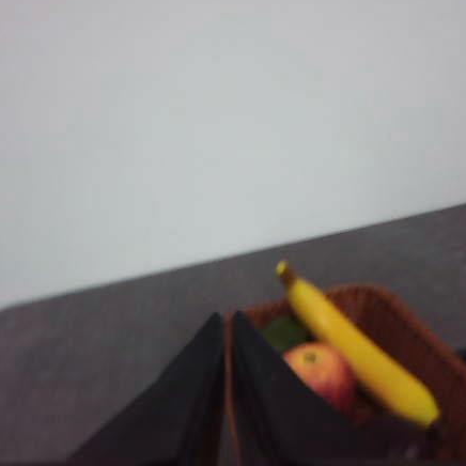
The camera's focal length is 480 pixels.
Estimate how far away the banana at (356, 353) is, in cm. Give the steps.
Physical span ≈ 18.1 cm
Edges: (283, 286), (434, 424)
Apparent span = √((434 − 283)² + (424 − 286)²) = 205 px
Depth = focal length × physical span ÷ apparent span = 480 × 18.1 ÷ 205 = 42.4 cm
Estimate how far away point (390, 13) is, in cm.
72.6
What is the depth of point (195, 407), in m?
0.08
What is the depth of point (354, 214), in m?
0.83
